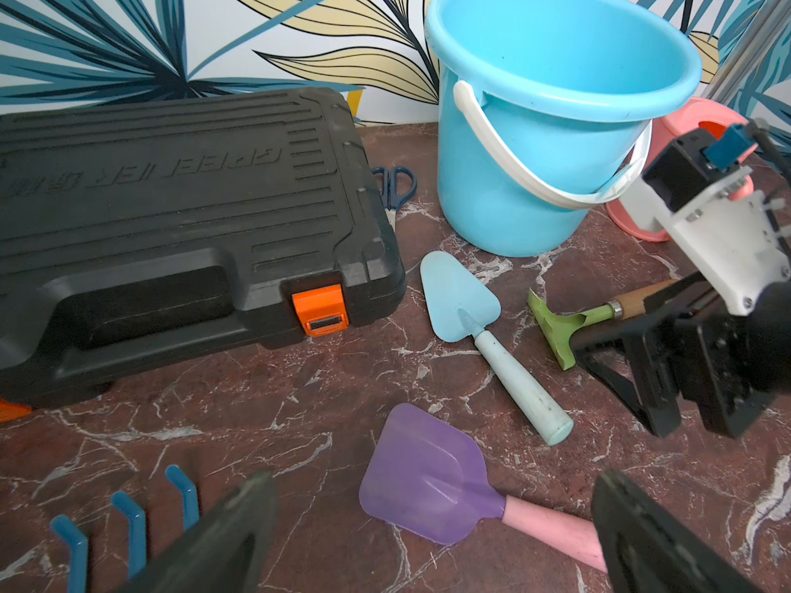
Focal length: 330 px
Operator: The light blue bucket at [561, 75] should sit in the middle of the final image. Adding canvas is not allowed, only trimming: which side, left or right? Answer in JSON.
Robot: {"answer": "left"}
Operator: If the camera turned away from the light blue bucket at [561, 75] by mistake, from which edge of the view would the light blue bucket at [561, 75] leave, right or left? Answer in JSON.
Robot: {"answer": "right"}
